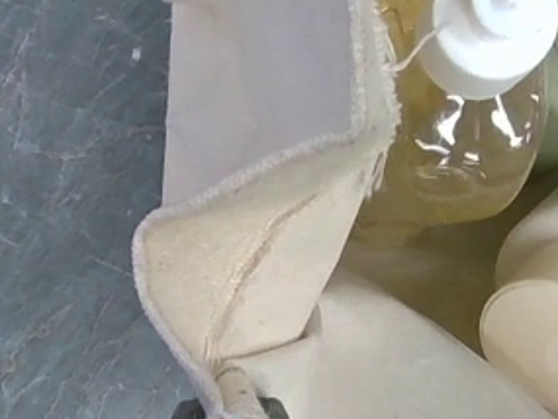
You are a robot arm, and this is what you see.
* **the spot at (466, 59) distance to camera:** 19.5 cm
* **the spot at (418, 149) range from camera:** 21.7 cm
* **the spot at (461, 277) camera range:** 29.5 cm
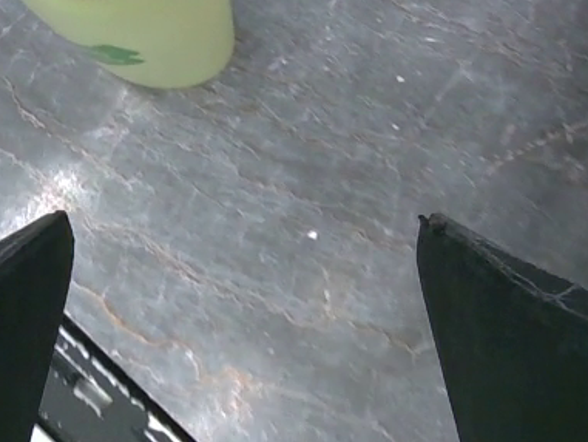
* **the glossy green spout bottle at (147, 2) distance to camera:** 19.2 cm
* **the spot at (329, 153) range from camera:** 32.7 cm
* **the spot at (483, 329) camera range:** 11.2 cm
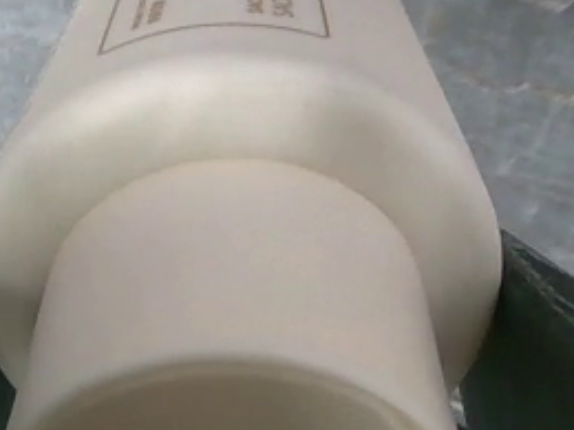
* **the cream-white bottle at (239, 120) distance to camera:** 10.5 cm
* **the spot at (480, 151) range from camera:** 37.2 cm
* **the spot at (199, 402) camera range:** 8.3 cm
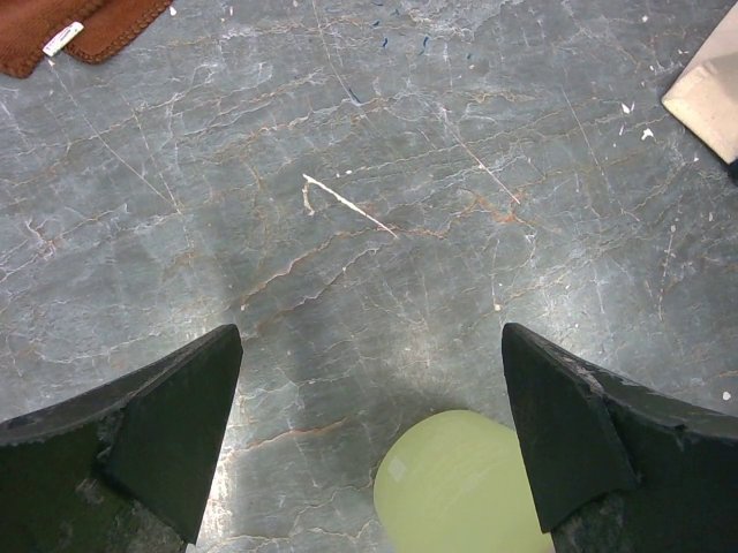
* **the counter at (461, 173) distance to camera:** 29.4 cm
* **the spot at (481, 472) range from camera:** 19.1 cm
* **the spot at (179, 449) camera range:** 10.1 cm
